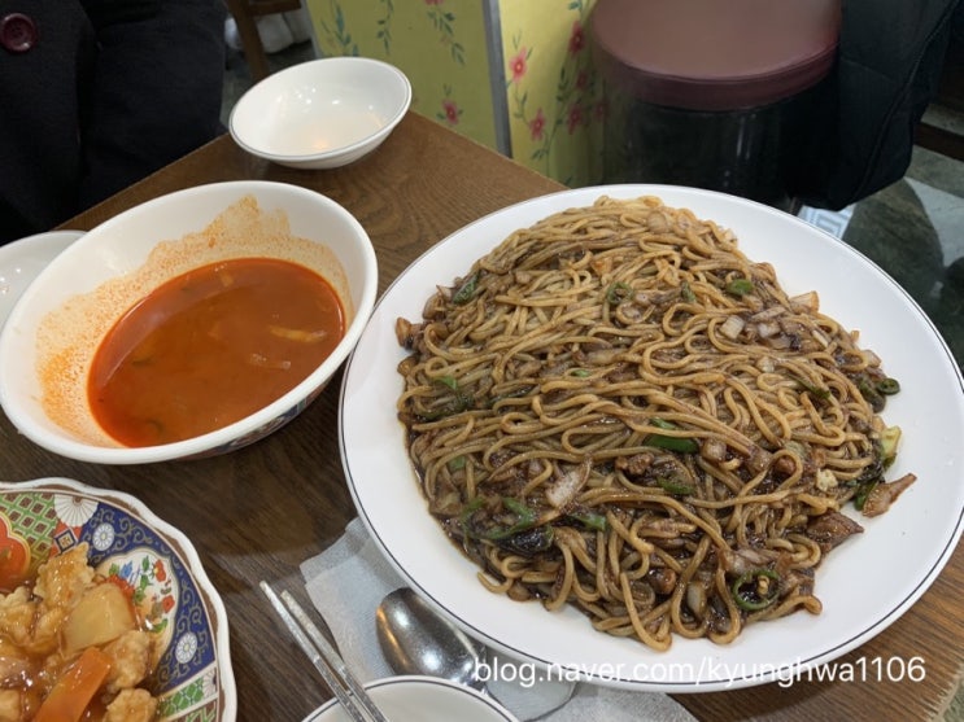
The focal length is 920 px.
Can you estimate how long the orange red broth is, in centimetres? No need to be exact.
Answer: 15
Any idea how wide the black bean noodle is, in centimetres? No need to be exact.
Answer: 26
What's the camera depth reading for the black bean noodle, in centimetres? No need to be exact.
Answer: 46
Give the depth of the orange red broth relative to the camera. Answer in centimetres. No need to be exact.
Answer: 50
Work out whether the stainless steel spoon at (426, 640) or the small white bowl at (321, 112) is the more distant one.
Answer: small white bowl
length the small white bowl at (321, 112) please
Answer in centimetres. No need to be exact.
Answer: 14
